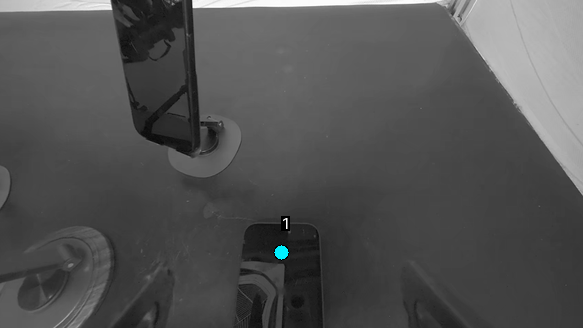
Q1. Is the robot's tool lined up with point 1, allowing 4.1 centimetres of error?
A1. no

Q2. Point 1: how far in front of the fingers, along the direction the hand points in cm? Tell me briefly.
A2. Close to 8.4 centimetres.

